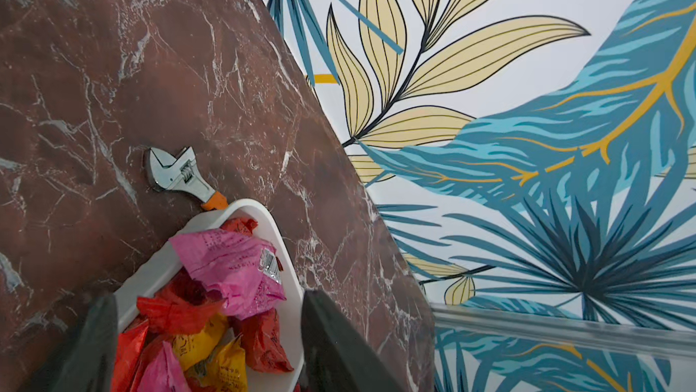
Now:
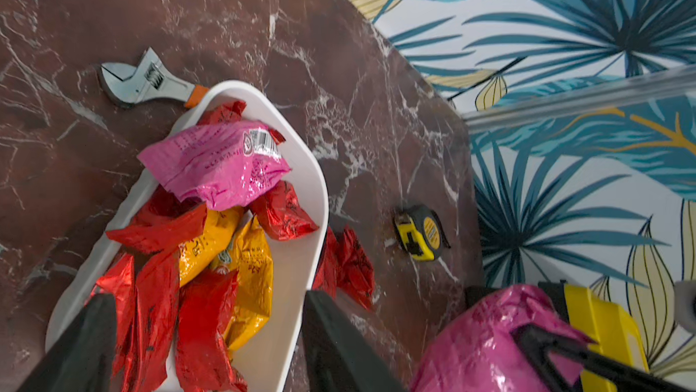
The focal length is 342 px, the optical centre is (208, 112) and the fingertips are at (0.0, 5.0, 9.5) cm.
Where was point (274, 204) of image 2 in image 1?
[264, 328]
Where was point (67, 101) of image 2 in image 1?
[114, 168]
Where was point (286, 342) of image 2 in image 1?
out of view
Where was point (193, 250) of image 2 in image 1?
[181, 349]
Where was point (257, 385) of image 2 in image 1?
out of view
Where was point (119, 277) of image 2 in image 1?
[132, 341]
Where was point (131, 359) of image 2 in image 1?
out of view
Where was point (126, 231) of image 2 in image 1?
[151, 301]
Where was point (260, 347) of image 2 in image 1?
out of view
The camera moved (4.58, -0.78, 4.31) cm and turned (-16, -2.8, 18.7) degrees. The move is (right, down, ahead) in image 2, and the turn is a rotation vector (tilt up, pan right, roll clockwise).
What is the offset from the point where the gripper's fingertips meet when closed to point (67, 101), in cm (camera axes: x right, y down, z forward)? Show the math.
In image 1: (114, 168)
Lens distortion: small
Without the rotation = (114, 168) rotated by (16, 2.8, -18.7) degrees = (140, 97)
Disparity in x = 140 − 67 = 73 px
Pixels from centre = 140 − 208 = -68 px
Depth = (focal length × move right − pixels from centre × move ahead) ÷ disparity = (342 × 4.58 − (-68) × 4.31) ÷ 73 = (1566.36 − (-293.08)) ÷ 73 = 1859.44 ÷ 73 = 25.5 cm
Right of the camera = (x − centre x) × depth ÷ focal length = (67 − 208) × 25.5 ÷ 342 = -10.5 cm
Down from the camera = (y − centre y) × depth ÷ focal length = (101 − 112) × 25.5 ÷ 342 = -0.8 cm
Offset = (right, down, depth) − fingertips = (-10.5, -0.8, 25.5) − (0.0, 5.0, 9.5) = (-10.5, -5.8, 16.0) cm
Is that point where the fingertips would close? no
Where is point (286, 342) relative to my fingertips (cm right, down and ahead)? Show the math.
In image 1: out of view, so can't triangulate
Depth ≈ 25.7 cm
Right of the camera ≈ 5.9 cm
Down from the camera ≈ 16.2 cm
Offset = (right, down, depth) − fingertips = (5.9, 16.2, 25.7) − (0.0, 5.0, 9.5) = (5.9, 11.2, 16.2) cm
Is that point where the fingertips would close? no
